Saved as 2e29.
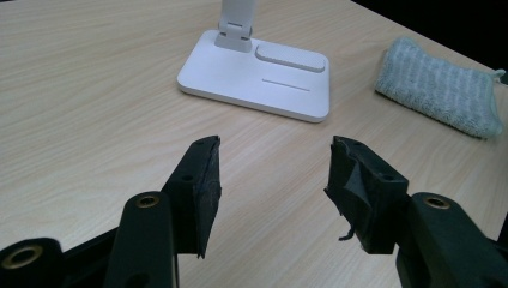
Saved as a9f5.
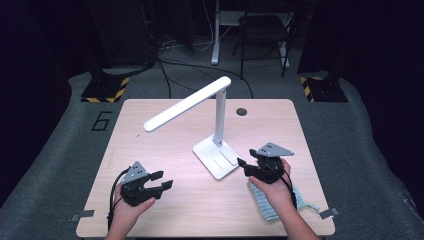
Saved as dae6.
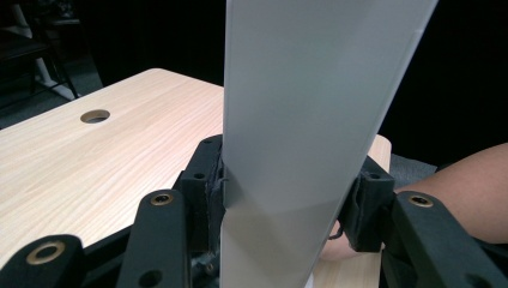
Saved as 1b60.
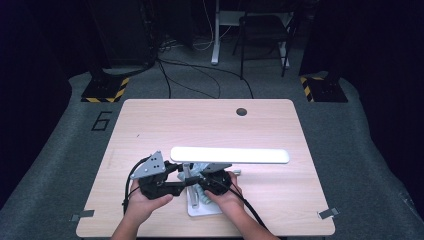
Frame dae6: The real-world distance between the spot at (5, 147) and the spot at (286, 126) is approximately 50.7 centimetres.
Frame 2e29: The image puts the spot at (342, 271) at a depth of 18.8 centimetres.
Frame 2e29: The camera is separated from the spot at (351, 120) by 29.7 centimetres.
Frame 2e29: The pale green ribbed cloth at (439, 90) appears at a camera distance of 33.2 centimetres.
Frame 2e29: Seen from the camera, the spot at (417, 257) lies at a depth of 6.7 centimetres.
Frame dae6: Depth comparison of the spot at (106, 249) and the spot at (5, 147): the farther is the spot at (5, 147).
